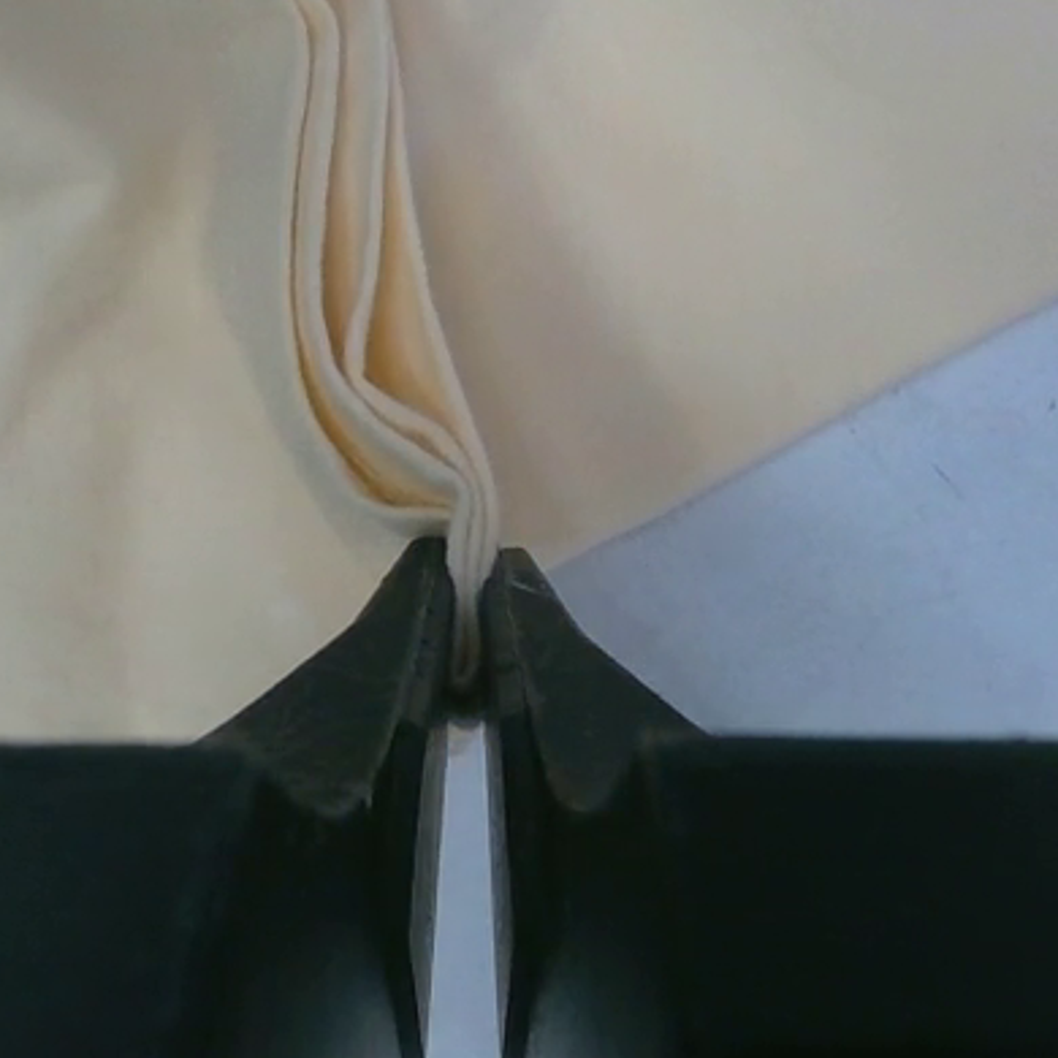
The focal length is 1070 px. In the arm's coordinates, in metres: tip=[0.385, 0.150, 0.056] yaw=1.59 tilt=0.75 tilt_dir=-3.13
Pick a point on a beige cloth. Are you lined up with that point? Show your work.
Beige cloth: pixel (44, 400)
Spot straight below the gripper: (467, 572)
Error right in the picture ≈ -0.077 m
Error up in the picture ≈ 0.019 m
Picture right, in the arm's axes = (cos(yaw), sin(yaw)) = (cos(1.59), sin(1.59)) = (-0.019, 1.000)
Picture up, in the arm's axes = (-sin(yaw), cos(yaw)) = (-1.000, -0.019)
Move = error right · picture right + error up · picture up = -0.077 · (-0.019, 1.000) + 0.019 · (-1.000, -0.019) = (-0.018, -0.077) m
Goal = tip + move = (0.385, 0.150) + (-0.018, -0.077) = (0.367, 0.073) m
Length of the move = √((-0.018)² + (-0.077)²) = 0.079 m
Lined up (within 0.02 m)? 0.079 ≥ 0.02, so no
